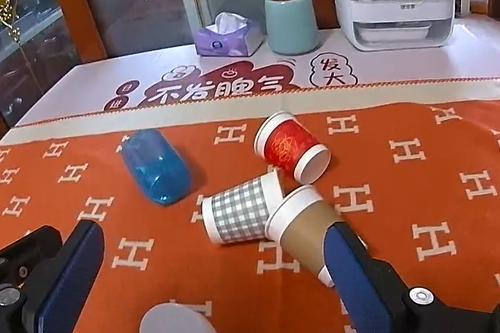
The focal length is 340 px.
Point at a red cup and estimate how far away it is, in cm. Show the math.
Pixel: (283, 143)
Endpoints: (261, 125), (325, 170)
Size in the image = sqrt((325 - 261)**2 + (170 - 125)**2) = 78 px
Real size ~ 9.8 cm
Depth = focal length * real size / size in the image = 340 * 9.8 / 78 = 42.7 cm
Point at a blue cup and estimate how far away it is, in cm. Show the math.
Pixel: (159, 170)
Endpoints: (135, 181), (177, 153)
Size in the image = sqrt((177 - 135)**2 + (181 - 153)**2) = 50 px
Real size ~ 6.7 cm
Depth = focal length * real size / size in the image = 340 * 6.7 / 50 = 45.6 cm
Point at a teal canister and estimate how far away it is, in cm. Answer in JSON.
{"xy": [293, 32], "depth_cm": 68.6}
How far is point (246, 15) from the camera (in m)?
0.884
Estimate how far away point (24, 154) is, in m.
0.643
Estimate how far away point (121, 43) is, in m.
0.973
